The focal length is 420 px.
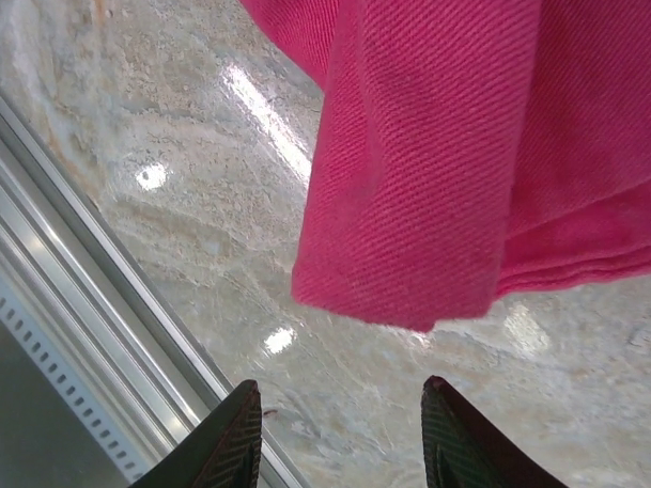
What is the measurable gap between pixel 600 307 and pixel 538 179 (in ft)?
0.188

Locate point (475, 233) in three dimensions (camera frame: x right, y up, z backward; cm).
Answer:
(3.1, 0.2, -8.8)

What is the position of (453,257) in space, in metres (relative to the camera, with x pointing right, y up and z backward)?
(0.027, -0.003, -0.089)

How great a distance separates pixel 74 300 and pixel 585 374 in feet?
1.008

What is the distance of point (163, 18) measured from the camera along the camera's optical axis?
19.0 cm

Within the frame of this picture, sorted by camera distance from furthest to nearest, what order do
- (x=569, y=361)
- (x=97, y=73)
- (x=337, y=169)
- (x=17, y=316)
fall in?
(x=17, y=316)
(x=97, y=73)
(x=569, y=361)
(x=337, y=169)

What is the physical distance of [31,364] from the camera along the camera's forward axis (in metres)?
0.347

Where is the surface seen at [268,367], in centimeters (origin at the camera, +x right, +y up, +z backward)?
(-3.1, -6.9, -23.4)

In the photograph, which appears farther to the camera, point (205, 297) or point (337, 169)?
point (205, 297)

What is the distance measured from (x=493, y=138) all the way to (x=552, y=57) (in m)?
0.063

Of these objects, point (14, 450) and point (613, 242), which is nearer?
point (613, 242)

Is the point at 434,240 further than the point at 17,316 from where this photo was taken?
No

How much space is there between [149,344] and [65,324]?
0.080 metres

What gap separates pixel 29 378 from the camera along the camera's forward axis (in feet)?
1.170

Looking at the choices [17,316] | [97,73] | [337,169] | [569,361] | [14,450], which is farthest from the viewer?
[14,450]

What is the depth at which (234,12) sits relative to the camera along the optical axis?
17.5 centimetres

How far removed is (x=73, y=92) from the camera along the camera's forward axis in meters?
0.228

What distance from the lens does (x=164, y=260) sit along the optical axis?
0.791 ft

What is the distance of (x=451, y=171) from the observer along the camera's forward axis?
84mm

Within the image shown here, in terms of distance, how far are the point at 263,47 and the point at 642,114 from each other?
0.137 m

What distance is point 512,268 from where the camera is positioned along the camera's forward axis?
0.499 ft

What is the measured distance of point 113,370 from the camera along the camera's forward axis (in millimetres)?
301
